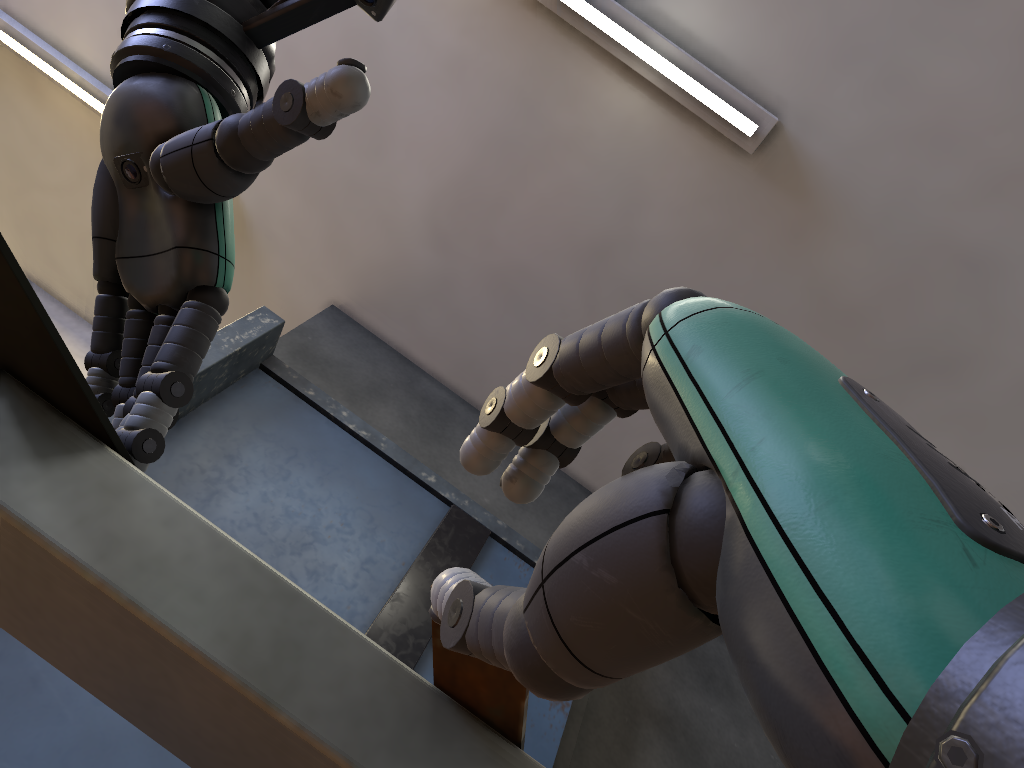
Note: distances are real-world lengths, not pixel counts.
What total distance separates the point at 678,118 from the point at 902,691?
1691 mm

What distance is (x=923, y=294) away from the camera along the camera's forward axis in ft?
5.12

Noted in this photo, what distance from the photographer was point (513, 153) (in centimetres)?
174.6

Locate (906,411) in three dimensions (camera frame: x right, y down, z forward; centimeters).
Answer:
(105.6, 7.4, 170.6)

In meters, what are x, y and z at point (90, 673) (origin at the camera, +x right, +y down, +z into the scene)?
(-0.147, 0.101, 0.222)

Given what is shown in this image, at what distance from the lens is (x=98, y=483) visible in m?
0.21

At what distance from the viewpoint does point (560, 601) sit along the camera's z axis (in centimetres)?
10.8

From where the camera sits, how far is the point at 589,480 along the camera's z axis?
2179 mm

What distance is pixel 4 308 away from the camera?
204 mm

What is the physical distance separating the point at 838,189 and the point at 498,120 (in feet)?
2.87

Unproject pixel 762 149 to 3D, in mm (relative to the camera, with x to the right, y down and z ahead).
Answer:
(603, -565, 1534)

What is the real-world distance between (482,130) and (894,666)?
72.19 inches

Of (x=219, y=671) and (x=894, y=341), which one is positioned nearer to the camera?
(x=219, y=671)

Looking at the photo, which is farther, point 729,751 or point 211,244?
point 729,751

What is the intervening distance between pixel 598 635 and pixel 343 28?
198.9cm

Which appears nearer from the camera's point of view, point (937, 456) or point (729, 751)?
point (937, 456)

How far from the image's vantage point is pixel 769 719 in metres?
0.08

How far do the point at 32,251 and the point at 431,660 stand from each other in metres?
2.44

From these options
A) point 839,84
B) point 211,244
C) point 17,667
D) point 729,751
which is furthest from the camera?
point 729,751

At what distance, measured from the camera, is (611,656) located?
10.6cm

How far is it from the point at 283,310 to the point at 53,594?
2.23 metres

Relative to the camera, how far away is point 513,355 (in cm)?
205.0

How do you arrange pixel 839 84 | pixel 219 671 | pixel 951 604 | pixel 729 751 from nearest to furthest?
pixel 951 604 → pixel 219 671 → pixel 839 84 → pixel 729 751
